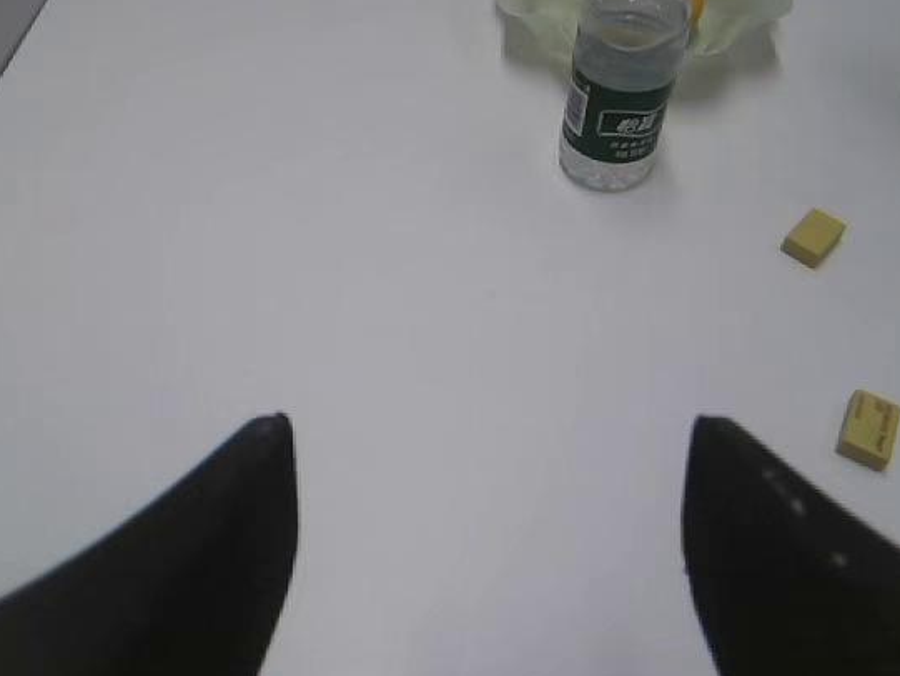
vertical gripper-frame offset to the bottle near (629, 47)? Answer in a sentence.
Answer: To line the gripper up with the bottle near (629, 47) in its own frame, it must move 2.0 centimeters up.
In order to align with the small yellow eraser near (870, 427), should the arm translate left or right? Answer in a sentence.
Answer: Relative to my fingers, the small yellow eraser near (870, 427) is on my right.
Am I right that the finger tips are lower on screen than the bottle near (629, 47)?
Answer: Yes.
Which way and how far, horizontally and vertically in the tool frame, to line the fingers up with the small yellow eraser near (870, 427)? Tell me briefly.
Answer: Go 18.3 centimeters to the right and 14.0 centimeters down.
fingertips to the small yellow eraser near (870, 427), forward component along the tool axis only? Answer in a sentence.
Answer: Along where the gripper points, the separation between its tips and the small yellow eraser near (870, 427) is 23.0 centimeters.
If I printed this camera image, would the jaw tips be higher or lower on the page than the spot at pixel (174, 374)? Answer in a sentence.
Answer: The jaw tips are lower in the camera image.
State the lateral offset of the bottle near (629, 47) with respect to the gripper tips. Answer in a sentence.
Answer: Centering the tool tip on the bottle near (629, 47) calls for a sideways translation of 7.9 centimeters to the right.
